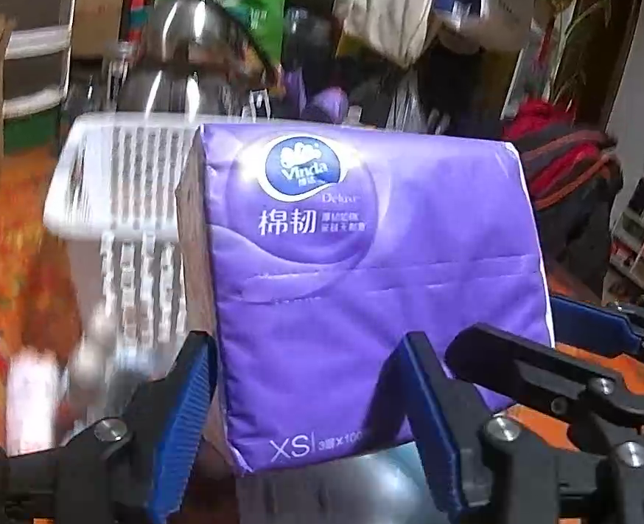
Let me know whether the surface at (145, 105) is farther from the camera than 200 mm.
Yes.

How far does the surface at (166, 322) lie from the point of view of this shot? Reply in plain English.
The scene depth at the surface at (166, 322) is 273 mm.

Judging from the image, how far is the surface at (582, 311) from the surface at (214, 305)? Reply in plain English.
The surface at (582, 311) and the surface at (214, 305) sit about 132 mm from each other.

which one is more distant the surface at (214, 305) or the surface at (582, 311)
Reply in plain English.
Seen from the camera, of the surface at (214, 305) and the surface at (582, 311) the further one is the surface at (582, 311).

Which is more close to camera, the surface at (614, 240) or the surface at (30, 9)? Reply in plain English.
Between the surface at (30, 9) and the surface at (614, 240), the nearer to the camera turns out to be the surface at (30, 9).

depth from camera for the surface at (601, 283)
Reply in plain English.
The scene depth at the surface at (601, 283) is 840 mm.

